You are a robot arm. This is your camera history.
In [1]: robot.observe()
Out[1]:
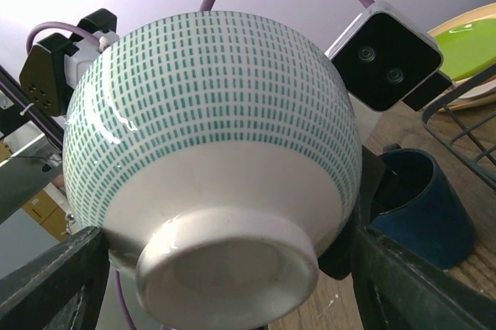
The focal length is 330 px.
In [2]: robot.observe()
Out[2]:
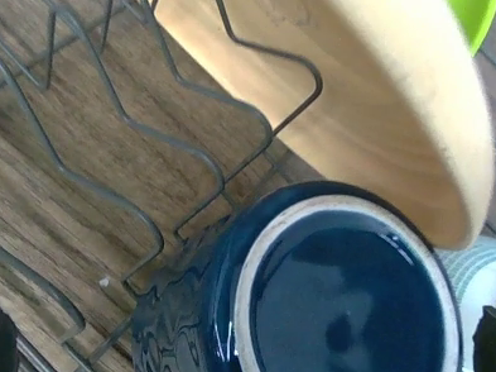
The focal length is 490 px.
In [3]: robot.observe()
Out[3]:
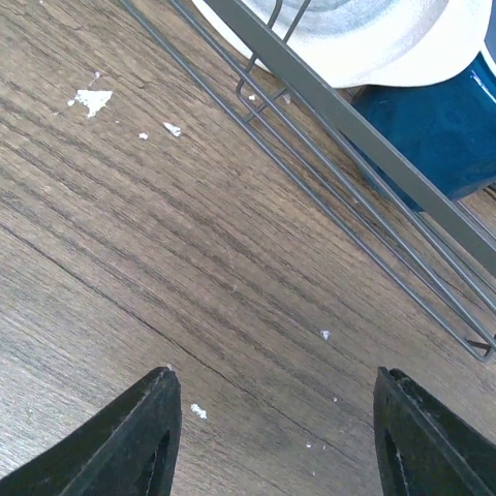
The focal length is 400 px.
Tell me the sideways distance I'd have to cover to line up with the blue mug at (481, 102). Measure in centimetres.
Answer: right 8.1 cm
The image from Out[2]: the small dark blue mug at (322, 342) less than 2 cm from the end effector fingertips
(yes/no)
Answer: no
